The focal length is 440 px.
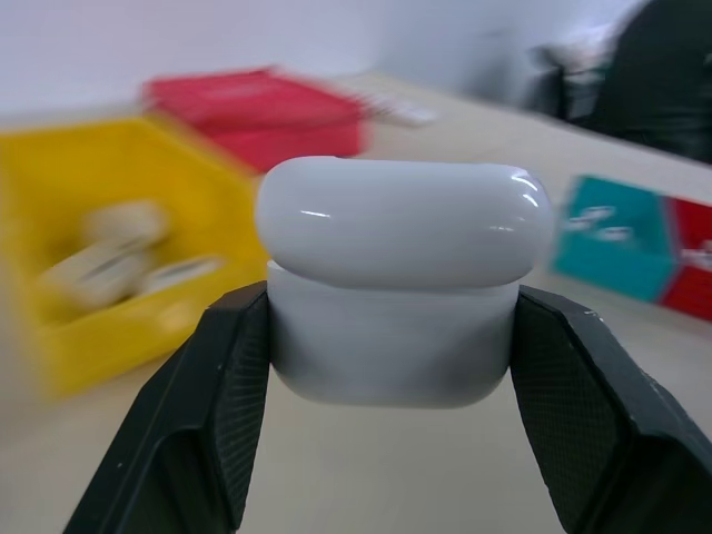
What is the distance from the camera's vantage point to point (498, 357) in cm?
8.5

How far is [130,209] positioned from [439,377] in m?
0.281

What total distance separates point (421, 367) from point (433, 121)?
24.58 inches

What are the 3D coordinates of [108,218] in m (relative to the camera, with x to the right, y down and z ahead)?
(-0.165, -0.036, 0.291)

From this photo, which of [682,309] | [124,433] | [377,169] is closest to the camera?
[124,433]

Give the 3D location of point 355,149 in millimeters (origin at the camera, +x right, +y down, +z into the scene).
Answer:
(2, -134, 480)

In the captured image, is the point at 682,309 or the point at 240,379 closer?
the point at 240,379

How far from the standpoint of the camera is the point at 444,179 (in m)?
0.080

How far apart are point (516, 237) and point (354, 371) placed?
0.129 ft

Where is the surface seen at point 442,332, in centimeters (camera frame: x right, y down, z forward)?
(1.7, 1.2, 8.3)

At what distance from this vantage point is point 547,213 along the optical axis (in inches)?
3.11

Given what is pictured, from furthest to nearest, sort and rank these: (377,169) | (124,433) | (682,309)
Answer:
(682,309)
(377,169)
(124,433)

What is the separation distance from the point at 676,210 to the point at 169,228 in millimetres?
436

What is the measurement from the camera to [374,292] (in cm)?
8.3

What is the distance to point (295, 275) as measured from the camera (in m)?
0.085

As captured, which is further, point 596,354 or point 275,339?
point 275,339

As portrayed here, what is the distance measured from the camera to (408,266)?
7.8 centimetres

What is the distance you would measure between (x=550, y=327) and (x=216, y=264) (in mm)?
232

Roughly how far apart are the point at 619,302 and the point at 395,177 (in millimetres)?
300

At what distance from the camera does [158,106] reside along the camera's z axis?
0.490 metres

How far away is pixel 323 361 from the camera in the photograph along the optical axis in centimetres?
8.6

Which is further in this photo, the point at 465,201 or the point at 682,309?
the point at 682,309

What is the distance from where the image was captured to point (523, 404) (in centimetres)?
8.3
